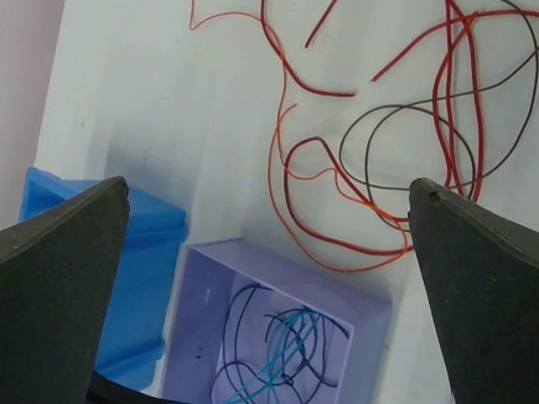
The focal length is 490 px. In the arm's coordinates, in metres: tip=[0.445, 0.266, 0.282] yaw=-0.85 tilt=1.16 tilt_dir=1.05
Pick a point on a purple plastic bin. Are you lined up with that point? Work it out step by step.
Purple plastic bin: pixel (352, 310)
Spot straight below the gripper: (481, 200)
Error right in the image ≈ -0.086 m
Error up in the image ≈ -0.079 m
Image right, in the arm's axes = (cos(yaw), sin(yaw)) = (cos(-0.85), sin(-0.85)) = (0.660, -0.751)
Image up, in the arm's axes = (-sin(yaw), cos(yaw)) = (0.751, 0.660)
Move = error right * image right + error up * image up = -0.086 * (0.660, -0.751) + (-0.079) * (0.751, 0.660) = (-0.116, 0.012) m
Target = tip + move = (0.445, 0.266) + (-0.116, 0.012) = (0.329, 0.278) m
Distance to move = sqrt((-0.116)^2 + 0.012^2) = 0.117 m
Lined up (within 0.02 m)? 0.117 >= 0.02, so no
